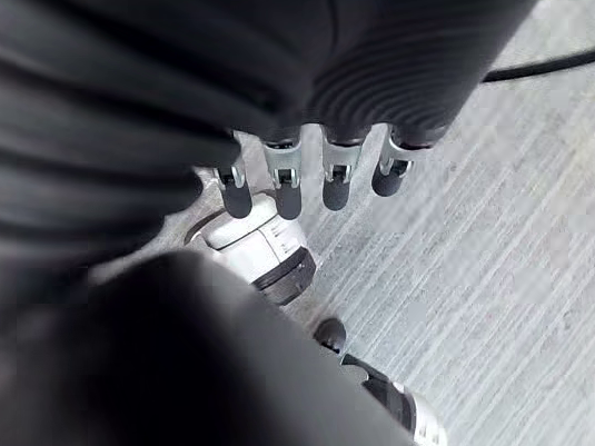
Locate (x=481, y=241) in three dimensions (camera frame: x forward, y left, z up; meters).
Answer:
(0.636, -0.345, -0.036)

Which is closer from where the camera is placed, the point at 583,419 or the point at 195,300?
the point at 195,300

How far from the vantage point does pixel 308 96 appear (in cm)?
8.1

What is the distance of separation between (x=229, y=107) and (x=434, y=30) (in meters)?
0.043

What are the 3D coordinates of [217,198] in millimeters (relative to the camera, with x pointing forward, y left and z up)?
(545, 130, 39)

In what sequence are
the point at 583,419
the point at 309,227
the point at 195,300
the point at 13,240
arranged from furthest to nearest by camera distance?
the point at 583,419 > the point at 309,227 > the point at 195,300 > the point at 13,240

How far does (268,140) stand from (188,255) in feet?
0.177

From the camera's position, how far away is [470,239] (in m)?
0.632

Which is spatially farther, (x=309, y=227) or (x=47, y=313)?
(x=309, y=227)

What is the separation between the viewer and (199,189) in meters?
0.084

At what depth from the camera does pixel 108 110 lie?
0.058 metres

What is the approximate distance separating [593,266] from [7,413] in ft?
3.009

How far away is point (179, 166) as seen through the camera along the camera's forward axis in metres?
0.073

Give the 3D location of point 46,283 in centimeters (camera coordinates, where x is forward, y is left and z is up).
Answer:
(7.4, 5.6, -1.3)

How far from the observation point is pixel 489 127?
61.5 centimetres

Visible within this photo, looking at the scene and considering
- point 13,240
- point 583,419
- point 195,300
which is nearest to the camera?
point 13,240

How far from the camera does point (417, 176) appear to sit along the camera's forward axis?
597 mm

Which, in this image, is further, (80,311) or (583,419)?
(583,419)

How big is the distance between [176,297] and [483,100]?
2.216ft

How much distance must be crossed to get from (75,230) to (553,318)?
0.861 meters

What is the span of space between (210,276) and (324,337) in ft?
1.733

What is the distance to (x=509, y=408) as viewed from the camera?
0.693 metres

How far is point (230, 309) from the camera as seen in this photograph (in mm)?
92
